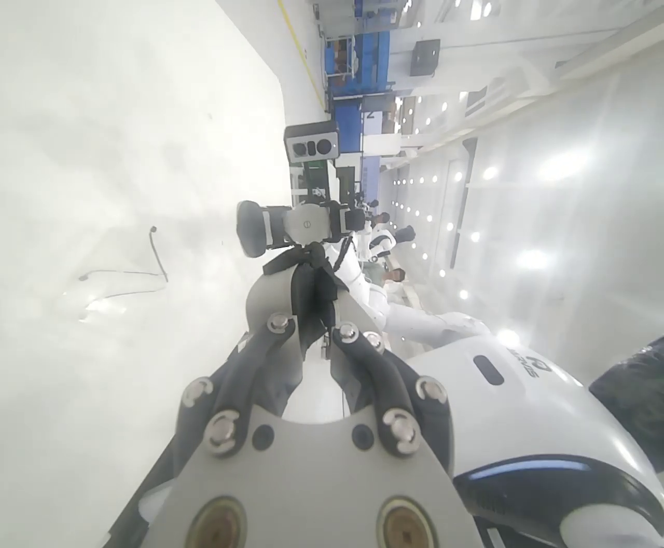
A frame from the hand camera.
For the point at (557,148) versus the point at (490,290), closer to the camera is the point at (557,148).
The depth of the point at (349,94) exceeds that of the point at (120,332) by 15.7 ft.
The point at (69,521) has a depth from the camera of 0.6 ft.
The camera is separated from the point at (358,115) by 17.8 ft.
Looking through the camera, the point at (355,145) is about 18.8 ft away.
